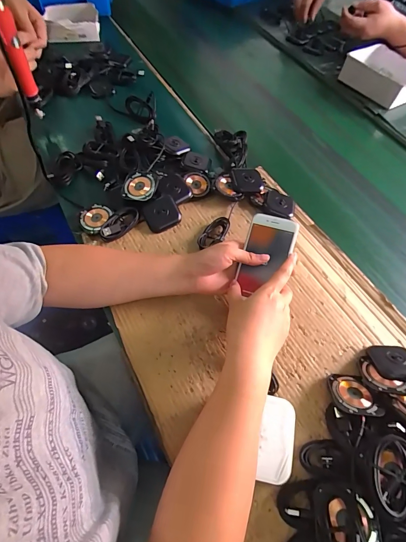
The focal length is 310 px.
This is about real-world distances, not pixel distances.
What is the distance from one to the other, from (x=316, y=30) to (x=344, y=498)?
1216 millimetres

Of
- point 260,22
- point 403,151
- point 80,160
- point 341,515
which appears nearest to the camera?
point 341,515

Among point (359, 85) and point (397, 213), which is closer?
point (397, 213)

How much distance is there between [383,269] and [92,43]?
0.94m

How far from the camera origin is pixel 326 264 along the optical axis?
527mm

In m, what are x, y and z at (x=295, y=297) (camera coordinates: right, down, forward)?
(0.141, 0.041, 0.476)

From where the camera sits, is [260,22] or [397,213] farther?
[260,22]

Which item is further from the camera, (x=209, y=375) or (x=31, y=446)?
(x=209, y=375)

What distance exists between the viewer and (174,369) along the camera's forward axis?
0.42m

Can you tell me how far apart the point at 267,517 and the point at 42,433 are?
0.848 feet

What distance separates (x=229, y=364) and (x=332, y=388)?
15.4cm

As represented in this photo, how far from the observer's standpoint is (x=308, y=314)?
0.47 meters

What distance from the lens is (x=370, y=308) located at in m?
0.49

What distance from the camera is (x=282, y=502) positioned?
0.35 meters

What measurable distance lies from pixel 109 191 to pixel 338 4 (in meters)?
1.22

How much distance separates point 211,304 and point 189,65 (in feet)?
2.35

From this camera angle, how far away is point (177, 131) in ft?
2.27

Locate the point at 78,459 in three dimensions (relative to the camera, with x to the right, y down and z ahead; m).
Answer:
(-0.123, 0.185, 0.308)

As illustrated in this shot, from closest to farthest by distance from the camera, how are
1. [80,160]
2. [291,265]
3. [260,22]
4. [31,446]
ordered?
[31,446], [291,265], [80,160], [260,22]

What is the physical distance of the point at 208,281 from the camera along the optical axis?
436 millimetres

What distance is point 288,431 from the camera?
1.204 feet

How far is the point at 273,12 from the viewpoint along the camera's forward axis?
3.292 ft

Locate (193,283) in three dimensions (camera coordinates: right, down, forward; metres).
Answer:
(-0.014, 0.017, 0.432)
